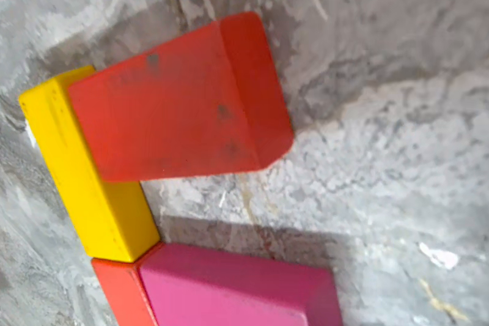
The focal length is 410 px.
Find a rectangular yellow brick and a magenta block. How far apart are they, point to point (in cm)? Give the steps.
Rectangular yellow brick: pixel (110, 216), depth ≈ 13.3 cm
Magenta block: pixel (249, 311), depth ≈ 10.6 cm
Difference in the image plane ≈ 4.8 cm
Depth difference = 13.3 − 10.6 = 2.7 cm
Straight-line distance = √(difference in the image plane² + depth difference²) = √(4.8² + 2.7²) = 5.5 cm
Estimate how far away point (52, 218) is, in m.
0.195
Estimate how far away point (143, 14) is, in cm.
10.9
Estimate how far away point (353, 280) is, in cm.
10.1
